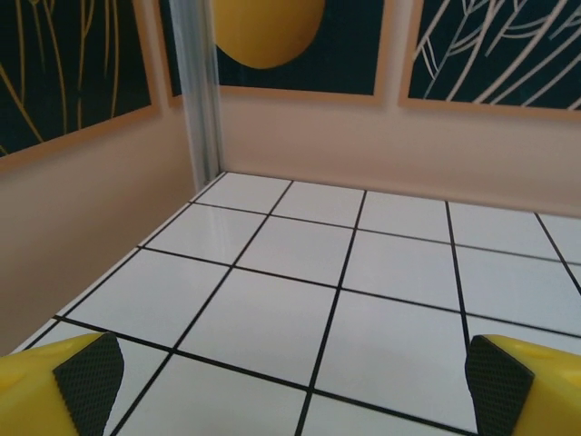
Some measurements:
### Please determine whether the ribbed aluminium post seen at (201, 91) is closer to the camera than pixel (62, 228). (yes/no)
No

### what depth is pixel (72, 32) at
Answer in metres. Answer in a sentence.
From where the picture was taken, pixel (72, 32) is about 0.315 metres away.

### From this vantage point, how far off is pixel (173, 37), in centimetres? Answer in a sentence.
The camera sees pixel (173, 37) at a depth of 45.0 centimetres.

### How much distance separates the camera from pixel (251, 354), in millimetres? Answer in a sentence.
Looking through the camera, pixel (251, 354) is about 248 millimetres away.

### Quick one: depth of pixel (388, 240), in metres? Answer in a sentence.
From the viewpoint of this photo, pixel (388, 240) is 0.371 metres away.

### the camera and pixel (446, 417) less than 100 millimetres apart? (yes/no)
No

